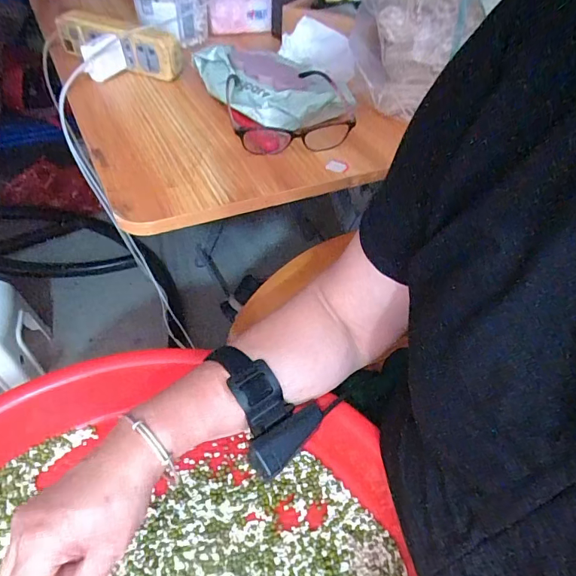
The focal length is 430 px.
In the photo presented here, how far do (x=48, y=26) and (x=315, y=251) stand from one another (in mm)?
962

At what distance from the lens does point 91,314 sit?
1217mm

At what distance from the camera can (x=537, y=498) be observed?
0.623ft

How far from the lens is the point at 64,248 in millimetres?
1411

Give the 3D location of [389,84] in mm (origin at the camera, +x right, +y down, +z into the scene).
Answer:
(128, -254, 566)

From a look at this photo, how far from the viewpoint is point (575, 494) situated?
17.7 cm

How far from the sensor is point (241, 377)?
340 mm

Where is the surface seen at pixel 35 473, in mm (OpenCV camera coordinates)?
(-251, 185, 416)

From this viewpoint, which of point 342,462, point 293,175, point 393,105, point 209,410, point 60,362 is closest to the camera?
point 209,410

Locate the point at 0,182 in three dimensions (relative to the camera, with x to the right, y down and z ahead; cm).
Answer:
(-94.9, -34.2, 145.3)

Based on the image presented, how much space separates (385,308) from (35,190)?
1.501m

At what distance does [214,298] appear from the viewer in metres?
1.368

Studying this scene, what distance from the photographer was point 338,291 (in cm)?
36.7

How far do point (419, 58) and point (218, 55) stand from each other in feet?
0.825

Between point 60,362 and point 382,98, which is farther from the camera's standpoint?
point 60,362

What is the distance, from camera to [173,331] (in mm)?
1059

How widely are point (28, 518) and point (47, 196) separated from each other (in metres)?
1.476

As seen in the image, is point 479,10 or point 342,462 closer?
point 342,462

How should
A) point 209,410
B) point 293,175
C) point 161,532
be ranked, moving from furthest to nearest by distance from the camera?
point 293,175 → point 161,532 → point 209,410

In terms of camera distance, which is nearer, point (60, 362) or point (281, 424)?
point (281, 424)

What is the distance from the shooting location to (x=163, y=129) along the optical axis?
54.6 centimetres

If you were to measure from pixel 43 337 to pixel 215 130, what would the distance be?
33.96 inches

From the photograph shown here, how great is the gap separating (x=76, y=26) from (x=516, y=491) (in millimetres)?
767
